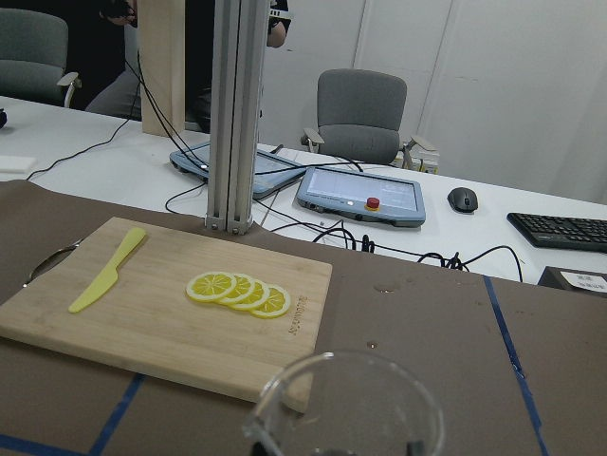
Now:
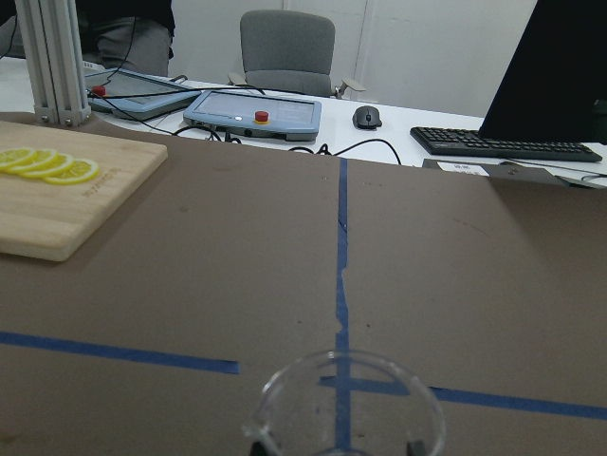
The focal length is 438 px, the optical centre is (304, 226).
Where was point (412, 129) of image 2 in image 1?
[509, 214]
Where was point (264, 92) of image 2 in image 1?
[360, 167]
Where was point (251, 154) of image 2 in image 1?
[401, 270]
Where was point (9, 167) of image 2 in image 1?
[221, 299]
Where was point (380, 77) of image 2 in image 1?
[444, 131]
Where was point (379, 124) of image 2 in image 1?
[476, 207]
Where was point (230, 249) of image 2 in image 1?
[430, 398]
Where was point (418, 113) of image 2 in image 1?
[508, 192]
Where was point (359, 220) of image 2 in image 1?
[530, 362]
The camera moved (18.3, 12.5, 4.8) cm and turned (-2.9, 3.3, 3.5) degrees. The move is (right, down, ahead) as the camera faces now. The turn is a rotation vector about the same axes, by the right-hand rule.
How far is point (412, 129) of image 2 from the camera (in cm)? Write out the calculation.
Same point in image 1: (509, 214)
Lens distortion: small
Corrected for the turn = (509, 214) rotated by (2.9, -3.3, -3.5) degrees = (478, 181)
Shift in x = 478 - 412 = 66 px
Pixels from centre = 478 - 304 = 174 px
Depth = (focal length × move right - pixels from centre × move ahead) / shift = (438 × 18.3 - 174 × 4.8) / 66 = (8015.4 - 835.2) / 66 = 7180.2 / 66 = 108.8 cm
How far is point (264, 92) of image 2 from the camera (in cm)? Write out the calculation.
Same point in image 1: (360, 167)
Lens distortion: small
Corrected for the turn = (360, 167) rotated by (2.9, -3.3, -3.5) degrees = (331, 142)
Shift in x = 331 - 264 = 67 px
Pixels from centre = 331 - 304 = 27 px
Depth = (focal length × move right - pixels from centre × move ahead) / shift = (438 × 18.3 - 27 × 4.8) / 67 = (8015.4 - 129.6) / 67 = 7885.8 / 67 = 117.7 cm
